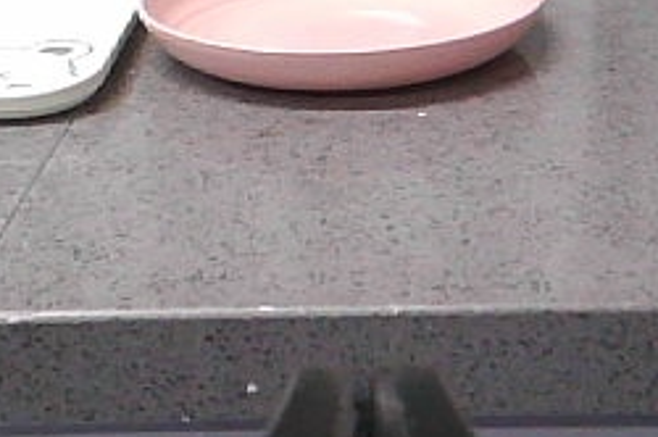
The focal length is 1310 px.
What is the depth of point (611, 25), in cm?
65.6
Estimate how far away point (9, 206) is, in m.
0.47
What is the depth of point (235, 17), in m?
0.66
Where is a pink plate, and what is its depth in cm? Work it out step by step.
Pixel: (330, 14)
Endpoints: (143, 17), (535, 17)
Size in the image = 535 − 143 = 392 px
Physical size ≈ 18.4 cm
Depth = focal length × physical size / size in the image = 1310 × 18.4 / 392 = 61.5 cm
